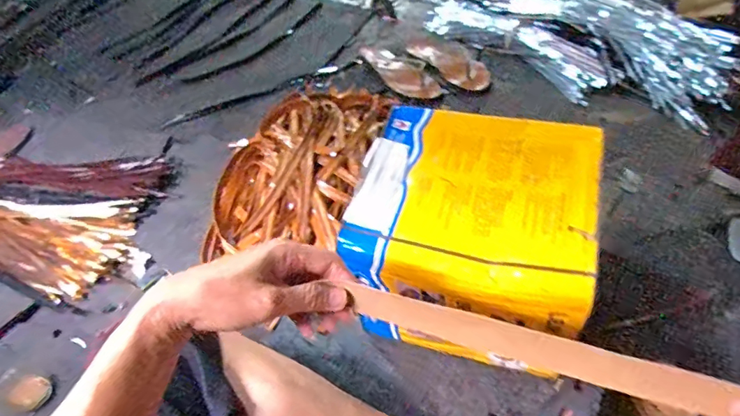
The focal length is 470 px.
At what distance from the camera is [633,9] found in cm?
101.2

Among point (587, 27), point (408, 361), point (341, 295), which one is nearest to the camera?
point (341, 295)

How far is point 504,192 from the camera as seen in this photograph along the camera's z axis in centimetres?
51.6

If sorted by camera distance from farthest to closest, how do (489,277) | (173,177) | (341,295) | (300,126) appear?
(173,177)
(300,126)
(489,277)
(341,295)

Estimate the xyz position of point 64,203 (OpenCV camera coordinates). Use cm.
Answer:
(-59.1, -0.9, 92.9)

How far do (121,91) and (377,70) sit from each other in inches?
26.27

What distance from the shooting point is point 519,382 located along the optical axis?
59.2 centimetres

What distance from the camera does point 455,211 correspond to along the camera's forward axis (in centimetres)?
51.1

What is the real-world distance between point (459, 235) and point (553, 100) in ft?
2.01

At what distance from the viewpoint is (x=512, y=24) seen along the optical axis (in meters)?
1.14

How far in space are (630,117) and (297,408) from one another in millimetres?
800

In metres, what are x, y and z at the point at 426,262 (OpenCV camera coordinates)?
(0.058, 0.055, 0.477)

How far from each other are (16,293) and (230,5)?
35.44 inches

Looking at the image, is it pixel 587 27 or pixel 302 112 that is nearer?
pixel 302 112

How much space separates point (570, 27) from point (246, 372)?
996 mm

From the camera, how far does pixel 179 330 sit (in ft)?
1.12

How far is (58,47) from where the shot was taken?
4.436ft

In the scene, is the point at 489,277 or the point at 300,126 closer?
the point at 489,277

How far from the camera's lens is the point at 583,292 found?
1.408ft

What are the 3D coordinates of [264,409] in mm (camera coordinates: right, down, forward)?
(-109, 208, 493)

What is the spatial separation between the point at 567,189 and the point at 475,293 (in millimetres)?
153

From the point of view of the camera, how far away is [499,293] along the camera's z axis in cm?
44.6

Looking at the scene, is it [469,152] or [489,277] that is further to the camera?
[469,152]
